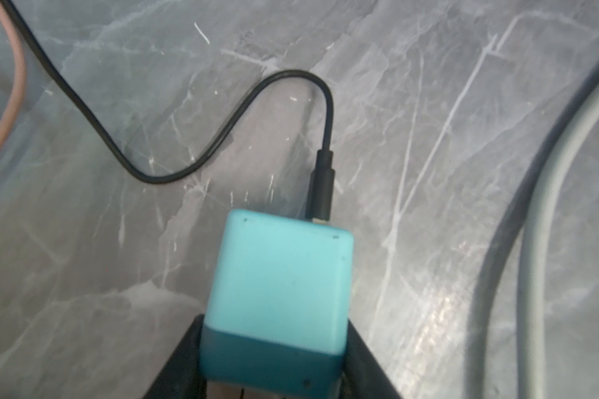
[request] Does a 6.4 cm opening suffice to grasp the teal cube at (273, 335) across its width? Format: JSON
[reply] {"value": true}
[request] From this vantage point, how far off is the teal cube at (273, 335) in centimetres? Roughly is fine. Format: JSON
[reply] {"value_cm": 7}
